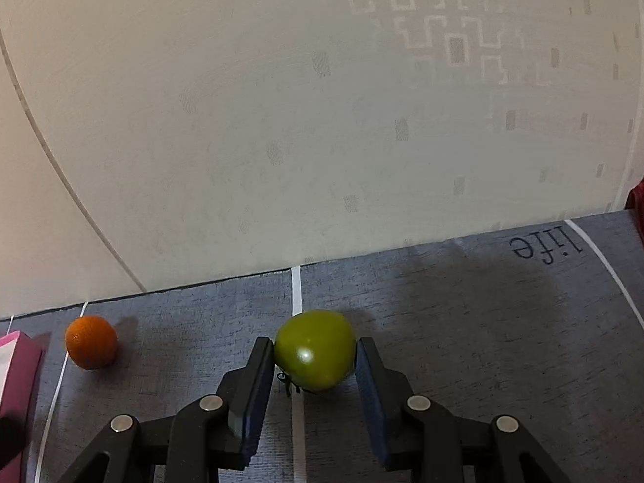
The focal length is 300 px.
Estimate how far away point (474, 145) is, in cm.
16.5
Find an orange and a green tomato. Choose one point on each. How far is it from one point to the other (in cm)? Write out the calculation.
Orange: pixel (90, 343), depth: about 17.2 cm
Green tomato: pixel (314, 349), depth: about 10.6 cm
Offset across the image: about 16.7 cm
Depth offset = 17.2 - 10.6 = 6.6 cm
Straight-line distance = sqrt(offset across the image^2 + depth offset^2) = sqrt(16.7^2 + 6.6^2) = 18.0 cm
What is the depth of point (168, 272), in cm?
23.1
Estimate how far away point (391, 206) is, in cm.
19.7
